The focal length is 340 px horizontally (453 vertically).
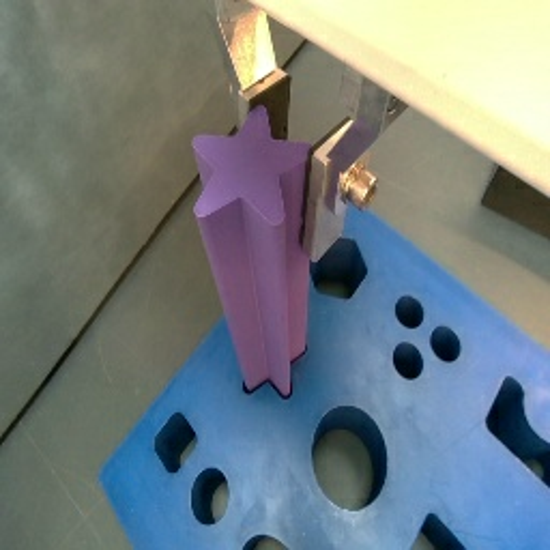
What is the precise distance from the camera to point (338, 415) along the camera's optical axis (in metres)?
0.220

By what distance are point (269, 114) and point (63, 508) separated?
259 millimetres

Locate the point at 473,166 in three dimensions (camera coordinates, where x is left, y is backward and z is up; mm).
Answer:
(-205, -332, 83)

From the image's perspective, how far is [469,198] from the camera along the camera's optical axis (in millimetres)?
317

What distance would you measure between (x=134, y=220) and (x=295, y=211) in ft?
0.811

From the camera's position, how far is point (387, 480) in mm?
189

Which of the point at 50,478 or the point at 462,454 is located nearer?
the point at 462,454

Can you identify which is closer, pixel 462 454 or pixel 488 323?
pixel 462 454

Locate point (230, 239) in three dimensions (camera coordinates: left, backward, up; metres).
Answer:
(0.014, -0.121, 0.010)

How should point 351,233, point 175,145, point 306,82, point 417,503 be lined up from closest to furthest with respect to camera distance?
point 417,503, point 351,233, point 175,145, point 306,82

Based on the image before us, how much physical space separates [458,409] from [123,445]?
0.679 feet

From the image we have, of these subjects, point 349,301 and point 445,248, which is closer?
point 349,301

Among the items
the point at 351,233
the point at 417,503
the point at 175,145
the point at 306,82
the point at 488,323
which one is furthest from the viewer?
the point at 306,82

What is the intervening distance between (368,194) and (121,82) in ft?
0.960

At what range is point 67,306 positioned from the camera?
0.294 m

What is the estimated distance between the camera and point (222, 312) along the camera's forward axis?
0.976ft

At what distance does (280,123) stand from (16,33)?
10.47 inches

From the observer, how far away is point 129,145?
0.321 metres

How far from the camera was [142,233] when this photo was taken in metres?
0.332

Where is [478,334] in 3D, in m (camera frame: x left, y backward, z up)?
(-0.135, -0.215, -0.027)

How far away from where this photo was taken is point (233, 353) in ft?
0.749

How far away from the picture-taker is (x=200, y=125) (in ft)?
1.188

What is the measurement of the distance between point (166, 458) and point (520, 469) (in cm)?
20.9
